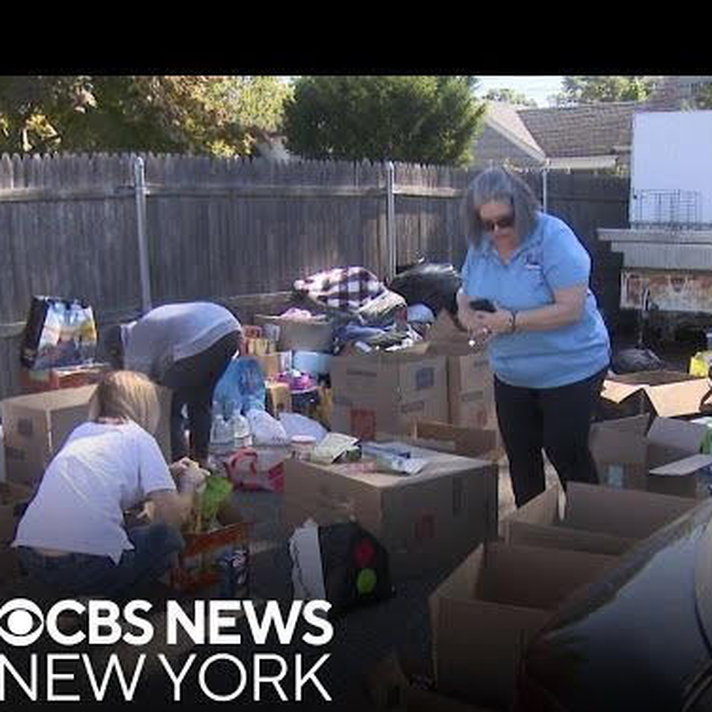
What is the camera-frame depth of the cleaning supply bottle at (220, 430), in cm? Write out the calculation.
Edges: (218, 405), (214, 465)
True size parallel to the image plane ≈ 37.3 cm
Apparent size = √((218 − 214)² + (465 − 405)²) = 60 px
Focal length ≈ 1120 px
Depth = focal length × true size / apparent size = 1120 × 37.3 / 60 = 696.3 cm
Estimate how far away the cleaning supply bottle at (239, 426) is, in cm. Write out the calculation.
Edges: (236, 409), (245, 447)
True size parallel to the image plane ≈ 24.8 cm
Apparent size = √((245 − 236)² + (447 − 409)²) = 39 px
Depth = focal length × true size / apparent size = 1120 × 24.8 / 39 = 712.2 cm
